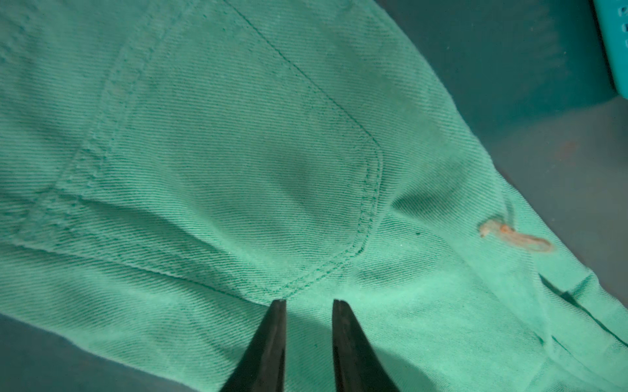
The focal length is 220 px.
The move that takes the tool tip to the pants at (238, 170), in its own frame, is 0.039 metres to the left, 0.046 metres up and 0.045 metres forward.
